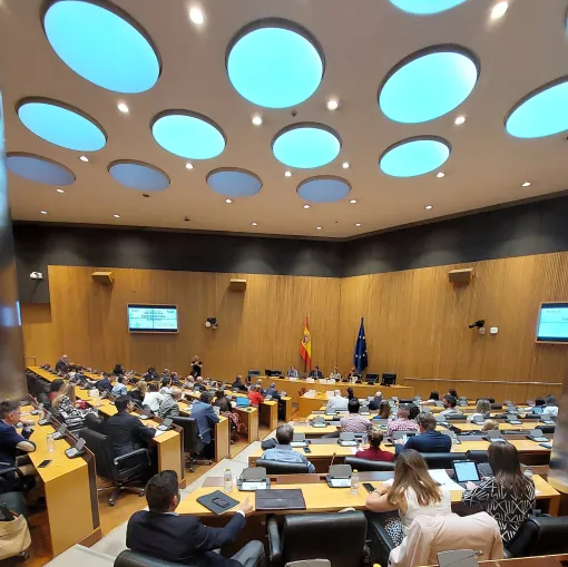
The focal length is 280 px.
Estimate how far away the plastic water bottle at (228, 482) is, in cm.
233.2
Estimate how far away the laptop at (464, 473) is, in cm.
248.6
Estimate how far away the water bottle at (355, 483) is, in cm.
239.5
